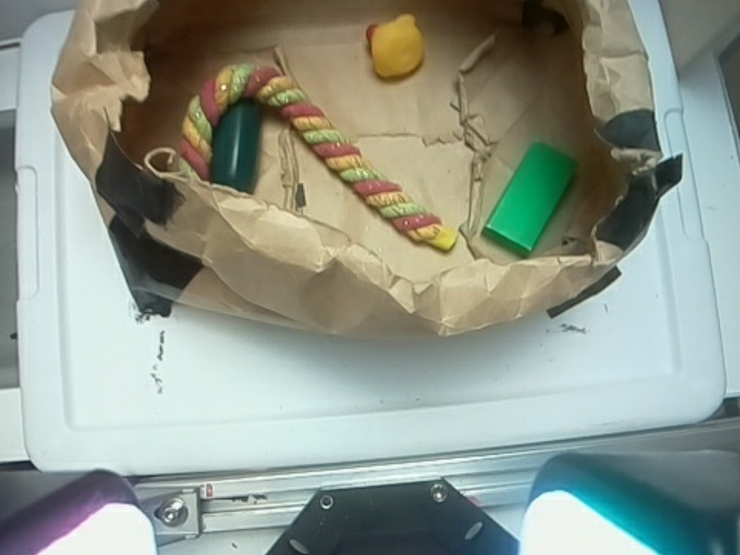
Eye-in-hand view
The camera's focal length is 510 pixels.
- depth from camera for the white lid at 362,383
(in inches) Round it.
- 11 inches or so.
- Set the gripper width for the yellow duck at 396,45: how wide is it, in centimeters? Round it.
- Looks like 3 centimeters.
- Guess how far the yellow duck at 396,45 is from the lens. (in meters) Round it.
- Depth: 0.28 meters.
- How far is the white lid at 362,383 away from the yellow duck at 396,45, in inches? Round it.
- Roughly 8 inches.
